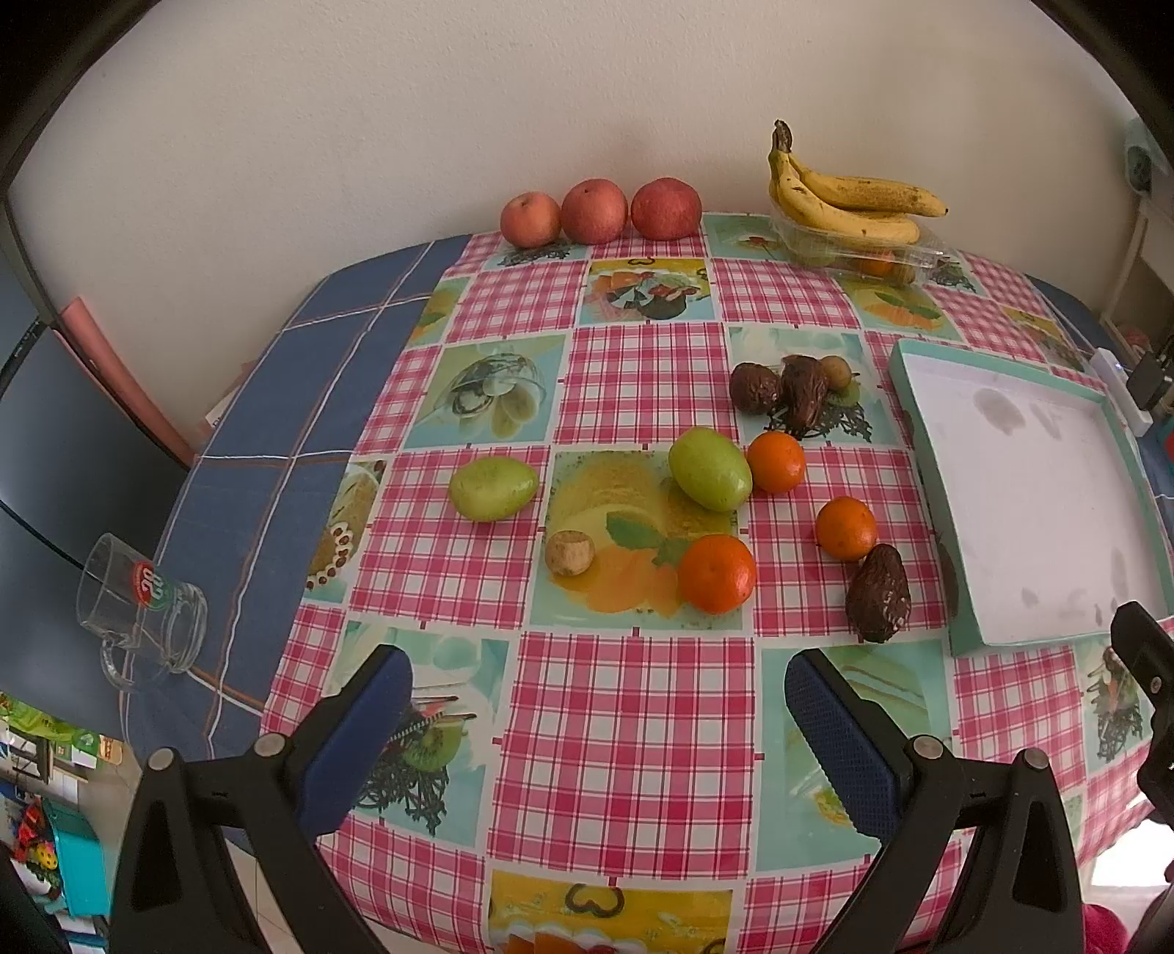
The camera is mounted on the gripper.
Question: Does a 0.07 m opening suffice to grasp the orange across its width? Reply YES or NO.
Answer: YES.

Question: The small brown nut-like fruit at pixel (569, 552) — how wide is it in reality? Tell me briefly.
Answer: Somewhere near 0.027 m.

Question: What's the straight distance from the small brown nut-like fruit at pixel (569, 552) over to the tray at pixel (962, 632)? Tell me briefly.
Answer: Around 0.225 m, point to point.

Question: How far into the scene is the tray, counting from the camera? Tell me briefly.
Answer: It's roughly 0.179 m from the lens.

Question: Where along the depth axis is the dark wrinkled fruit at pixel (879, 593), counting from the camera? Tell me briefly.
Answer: I'd say 0.190 m.

